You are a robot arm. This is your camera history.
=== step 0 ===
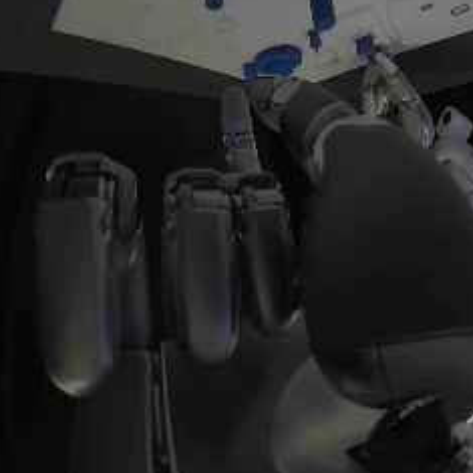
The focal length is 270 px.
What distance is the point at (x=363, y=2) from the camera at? 0.193 metres.
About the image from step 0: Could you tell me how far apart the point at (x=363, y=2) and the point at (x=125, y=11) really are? 0.217 metres.
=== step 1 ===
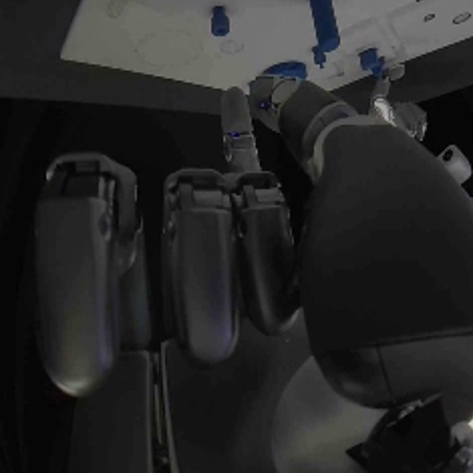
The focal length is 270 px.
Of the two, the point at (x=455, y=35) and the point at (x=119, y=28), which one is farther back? The point at (x=455, y=35).
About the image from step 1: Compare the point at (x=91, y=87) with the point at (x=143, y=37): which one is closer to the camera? The point at (x=143, y=37).
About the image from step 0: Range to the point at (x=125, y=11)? 0.182 metres.
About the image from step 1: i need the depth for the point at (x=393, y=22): 0.204 metres.
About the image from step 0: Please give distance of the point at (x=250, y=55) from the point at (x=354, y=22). 0.127 metres.
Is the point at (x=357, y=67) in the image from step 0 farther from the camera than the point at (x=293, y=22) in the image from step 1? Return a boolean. True
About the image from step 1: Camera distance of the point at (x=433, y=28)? 0.211 metres.
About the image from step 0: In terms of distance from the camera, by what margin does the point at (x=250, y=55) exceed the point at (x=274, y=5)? 0.104 metres.
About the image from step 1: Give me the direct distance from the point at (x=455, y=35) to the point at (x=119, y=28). 0.388 metres.
